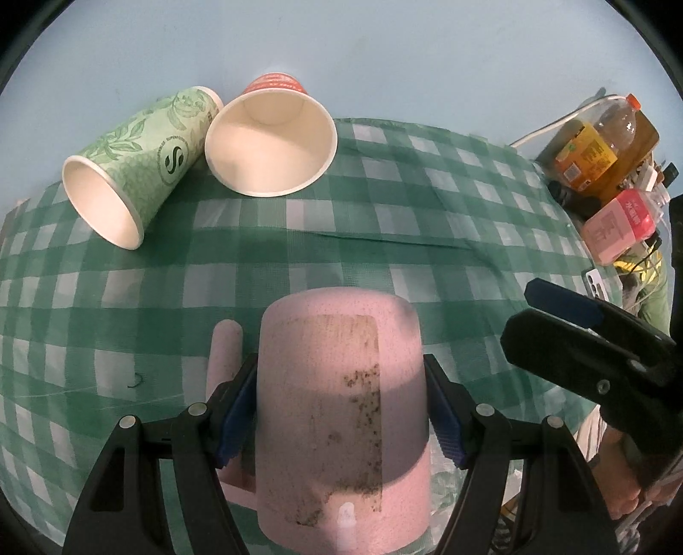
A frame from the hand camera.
### Depth of pixel [203, 156] from the viewer, in cm? Tell me briefly.
Maybe 19.2 cm.

### For this image, is pixel [165, 217] less than 30 cm away from the camera?
yes

### I want to know how far pixel [217, 368] is from the camera. (in cm) Answer in a sentence.
The depth is 11.9 cm.

### From the camera's point of view, which is nearer: pixel [207, 240] or pixel [399, 374]? Tell me briefly.
Pixel [399, 374], it seems.

### How far is pixel [547, 333] from where the picture was taken, in cm? Answer in a sentence.
It's 6.0 cm away.

### How far is it from pixel [338, 308] over to pixel [203, 156], in cm? Tell me briefly.
20.6 cm

### what is distance of pixel [338, 308] to the camera
(in cm) Tell me briefly.
Close to 8.3 cm.

